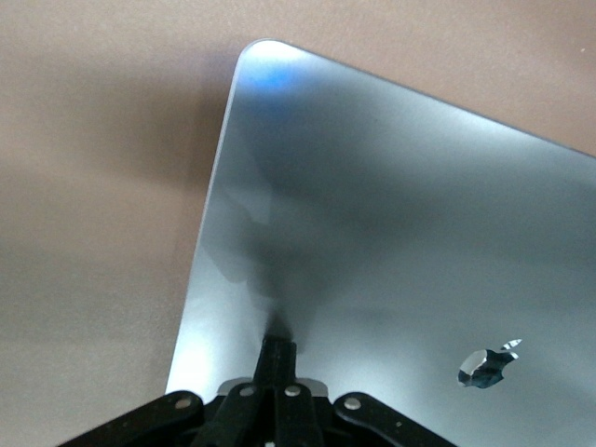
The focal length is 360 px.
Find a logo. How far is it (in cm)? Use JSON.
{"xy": [486, 366], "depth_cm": 18.9}
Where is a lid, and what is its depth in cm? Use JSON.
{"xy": [400, 224], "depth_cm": 14.1}
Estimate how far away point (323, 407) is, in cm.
11.6
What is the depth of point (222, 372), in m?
0.165
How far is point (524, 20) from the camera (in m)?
0.115
